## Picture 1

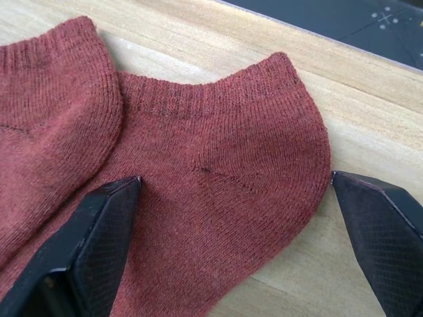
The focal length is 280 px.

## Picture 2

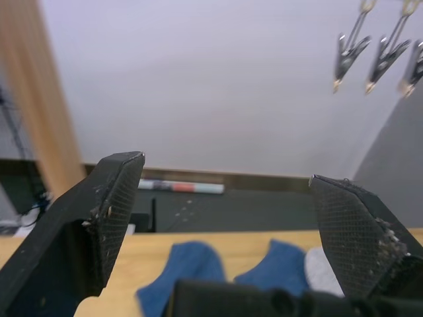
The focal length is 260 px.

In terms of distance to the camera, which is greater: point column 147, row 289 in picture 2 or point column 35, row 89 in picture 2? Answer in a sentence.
My answer is point column 147, row 289 in picture 2.

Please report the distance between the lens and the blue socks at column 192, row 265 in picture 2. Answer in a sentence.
It's roughly 0.298 meters from the lens.

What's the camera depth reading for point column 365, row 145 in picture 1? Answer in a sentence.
It's 0.110 meters away.

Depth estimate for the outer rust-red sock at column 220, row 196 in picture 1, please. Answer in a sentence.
The outer rust-red sock at column 220, row 196 in picture 1 sits about 0.101 meters away.

